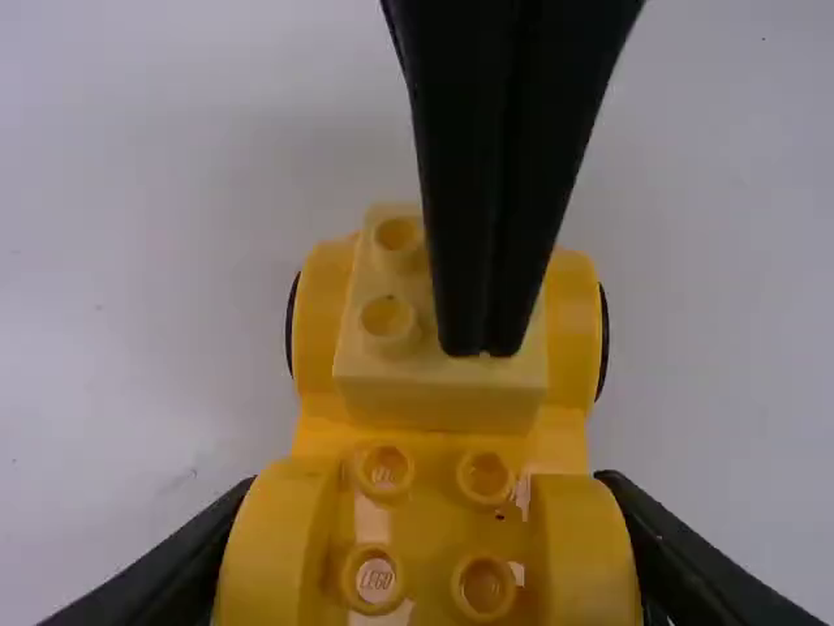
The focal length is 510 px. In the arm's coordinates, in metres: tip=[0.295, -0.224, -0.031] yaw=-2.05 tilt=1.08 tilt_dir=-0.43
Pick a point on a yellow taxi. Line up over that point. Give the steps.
Yellow taxi: at (282, 547)
Where the gripper would land: (430, 502)
Error right in the picture ≈ -0.018 m
Error up in the picture ≈ -0.013 m
Picture right, in the arm's axes = (cos(yaw), sin(yaw)) = (cos(-2.05), sin(-2.05)) = (-0.461, -0.887)
Picture up, in the arm's axes = (-sin(yaw), cos(yaw)) = (0.887, -0.461)
Move = error right × picture right + error up × picture up = -0.018 × (-0.461, -0.887) + (-0.013) × (0.887, -0.461) = (-0.003, 0.022) m
Target = tip + move = (0.295, -0.224) + (-0.003, 0.022) = (0.292, -0.202) m
Length of the move = √((-0.003)² + 0.022²) = 0.022 m
Lined up before the move (within 0.02 m)? 0.022 ≥ 0.02, so no
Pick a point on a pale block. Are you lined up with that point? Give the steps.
Pale block: at (438, 398)
Where the gripper would land: (430, 502)
Error right in the picture ≈ 0.003 m
Error up in the picture ≈ 0.009 m
Picture right, in the arm's axes = (cos(yaw), sin(yaw)) = (cos(-2.05), sin(-2.05)) = (-0.461, -0.887)
Picture up, in the arm's axes = (-sin(yaw), cos(yaw)) = (0.887, -0.461)
Move = error right × picture right + error up × picture up = 0.003 × (-0.461, -0.887) + 0.009 × (0.887, -0.461) = (0.007, -0.007) m
Target = tip + move = (0.295, -0.224) + (0.007, -0.007) = (0.302, -0.231) m
Length of the move = √(0.007² + (-0.007)²) = 0.010 m
Lined up (within 0.02 m)? 0.010 < 0.02, so yes
